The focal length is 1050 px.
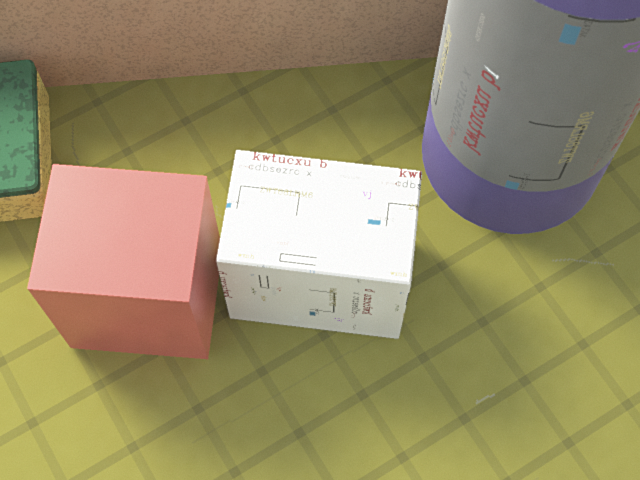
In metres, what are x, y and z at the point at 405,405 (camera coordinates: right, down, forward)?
(0.033, 0.063, 0.403)

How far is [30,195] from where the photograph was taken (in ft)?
1.360

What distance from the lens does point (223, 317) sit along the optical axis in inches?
16.41

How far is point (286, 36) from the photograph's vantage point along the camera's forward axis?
0.439 meters

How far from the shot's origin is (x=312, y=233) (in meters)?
0.364

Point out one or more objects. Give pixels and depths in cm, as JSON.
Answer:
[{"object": "block", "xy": [128, 261], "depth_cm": 35.5}]

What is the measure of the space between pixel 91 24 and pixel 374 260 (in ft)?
0.509

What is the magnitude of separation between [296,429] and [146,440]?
2.23 inches

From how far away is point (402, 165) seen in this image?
443 millimetres

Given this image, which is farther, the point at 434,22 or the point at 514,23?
the point at 434,22

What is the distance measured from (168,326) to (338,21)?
0.482 ft

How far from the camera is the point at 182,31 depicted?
429 mm

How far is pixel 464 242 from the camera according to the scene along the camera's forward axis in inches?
16.91

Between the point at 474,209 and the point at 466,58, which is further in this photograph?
the point at 474,209

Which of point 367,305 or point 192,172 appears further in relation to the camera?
point 192,172

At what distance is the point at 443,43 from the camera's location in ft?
1.209

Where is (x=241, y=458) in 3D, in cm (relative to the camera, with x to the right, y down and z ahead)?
(-2.9, 8.2, 39.5)

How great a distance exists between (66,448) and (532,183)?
200 millimetres
